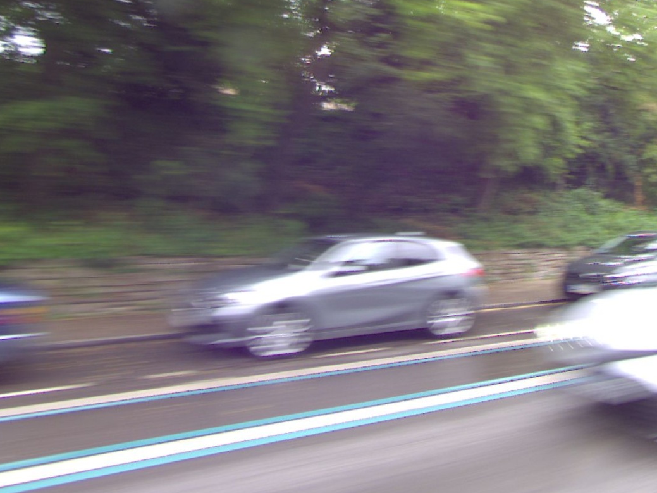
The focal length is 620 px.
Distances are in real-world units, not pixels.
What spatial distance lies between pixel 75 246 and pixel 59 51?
4.77 metres

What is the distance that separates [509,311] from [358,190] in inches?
231

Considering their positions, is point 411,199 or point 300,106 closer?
point 300,106

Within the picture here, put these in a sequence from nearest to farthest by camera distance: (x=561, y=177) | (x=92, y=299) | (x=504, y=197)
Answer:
(x=92, y=299) < (x=504, y=197) < (x=561, y=177)

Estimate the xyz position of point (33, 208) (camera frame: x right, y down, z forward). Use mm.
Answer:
(-5566, -705, 12099)

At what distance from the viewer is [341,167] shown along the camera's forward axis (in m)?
18.4

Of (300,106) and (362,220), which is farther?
(362,220)

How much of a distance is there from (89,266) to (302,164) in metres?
9.29

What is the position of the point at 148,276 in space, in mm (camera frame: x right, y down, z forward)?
(-3029, 471, 10763)

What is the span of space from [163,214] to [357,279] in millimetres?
6344

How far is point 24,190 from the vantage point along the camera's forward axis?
39.8ft

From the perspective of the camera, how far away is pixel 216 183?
561 inches

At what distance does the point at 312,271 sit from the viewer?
790 cm

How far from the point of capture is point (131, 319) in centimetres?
969

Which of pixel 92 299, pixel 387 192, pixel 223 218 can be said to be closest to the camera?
pixel 92 299

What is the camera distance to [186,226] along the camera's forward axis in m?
11.7

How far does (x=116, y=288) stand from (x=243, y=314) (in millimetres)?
3991

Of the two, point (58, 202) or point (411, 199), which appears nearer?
point (58, 202)

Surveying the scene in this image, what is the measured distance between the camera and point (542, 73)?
10469 mm

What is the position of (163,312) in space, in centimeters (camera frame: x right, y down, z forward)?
(-266, 103, 1031)

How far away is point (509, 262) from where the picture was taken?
53.7ft

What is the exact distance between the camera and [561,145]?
63.3 ft

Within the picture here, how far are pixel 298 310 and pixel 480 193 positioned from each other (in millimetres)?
11664
